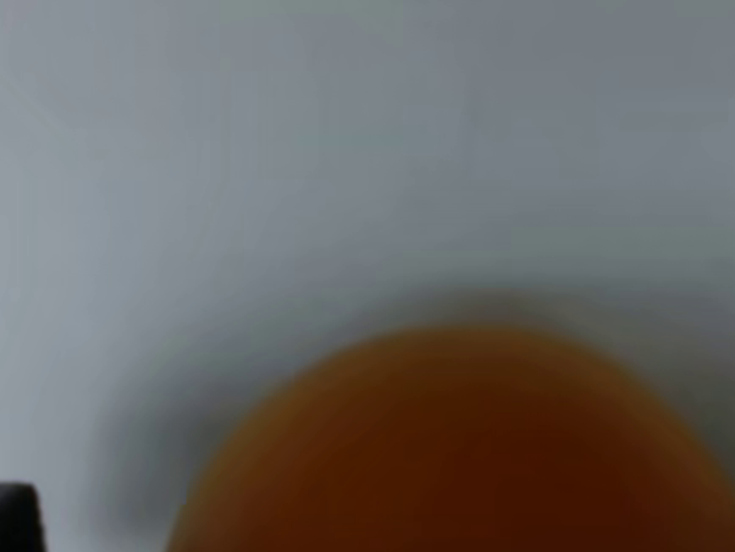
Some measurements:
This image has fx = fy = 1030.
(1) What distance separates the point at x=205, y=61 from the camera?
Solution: 6.0 inches
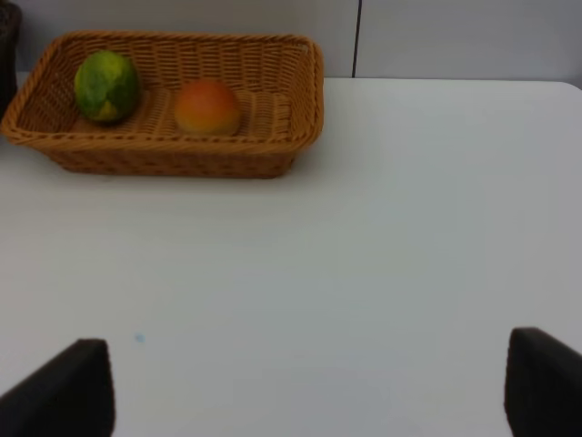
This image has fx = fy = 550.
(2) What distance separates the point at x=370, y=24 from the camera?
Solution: 25.5 inches
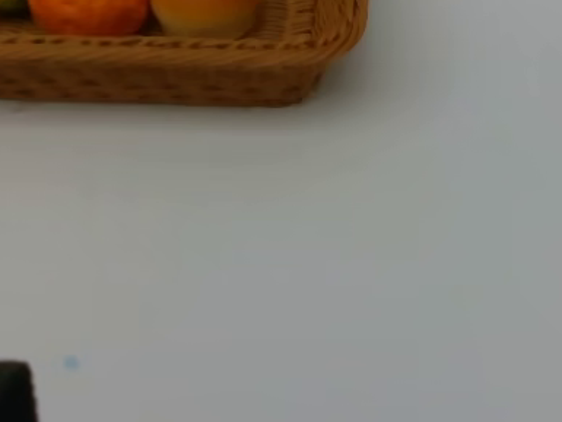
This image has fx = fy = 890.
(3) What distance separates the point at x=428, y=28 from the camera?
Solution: 24.4 inches
